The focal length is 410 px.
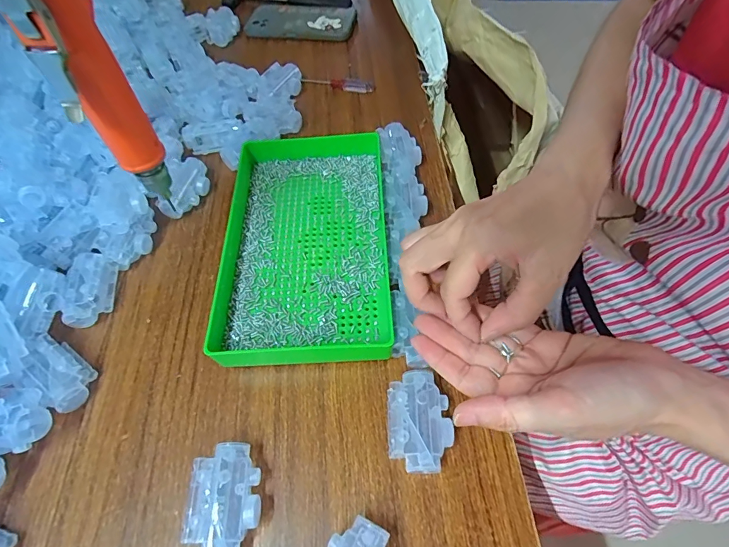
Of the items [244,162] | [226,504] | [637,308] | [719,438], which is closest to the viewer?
[719,438]

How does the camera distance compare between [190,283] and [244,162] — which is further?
[244,162]

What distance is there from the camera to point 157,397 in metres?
0.336

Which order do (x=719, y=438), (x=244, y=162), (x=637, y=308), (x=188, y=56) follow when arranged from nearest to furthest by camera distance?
(x=719, y=438), (x=637, y=308), (x=244, y=162), (x=188, y=56)

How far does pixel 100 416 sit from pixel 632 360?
15.05 inches

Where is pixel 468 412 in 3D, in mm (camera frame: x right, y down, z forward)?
(60, 80, 233)

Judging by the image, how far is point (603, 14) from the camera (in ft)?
5.746

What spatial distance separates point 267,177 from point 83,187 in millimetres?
180

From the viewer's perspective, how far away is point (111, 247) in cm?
38.8

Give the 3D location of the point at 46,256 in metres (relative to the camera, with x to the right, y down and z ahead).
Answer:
(-0.302, -0.016, 0.388)

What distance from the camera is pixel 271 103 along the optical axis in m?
0.503

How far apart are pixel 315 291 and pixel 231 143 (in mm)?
214

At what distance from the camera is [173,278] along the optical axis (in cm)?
39.8

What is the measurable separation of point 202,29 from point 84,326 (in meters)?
0.468

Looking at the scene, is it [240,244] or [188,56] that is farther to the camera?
[188,56]

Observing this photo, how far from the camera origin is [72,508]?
0.292 metres

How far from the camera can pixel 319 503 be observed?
28.9 centimetres

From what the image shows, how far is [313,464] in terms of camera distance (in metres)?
0.302

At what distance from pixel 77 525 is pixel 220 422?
0.113m

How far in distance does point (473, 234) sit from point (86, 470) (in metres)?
0.330

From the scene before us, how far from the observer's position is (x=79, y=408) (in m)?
0.331

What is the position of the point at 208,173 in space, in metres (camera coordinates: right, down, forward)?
(-0.179, -0.115, 0.471)
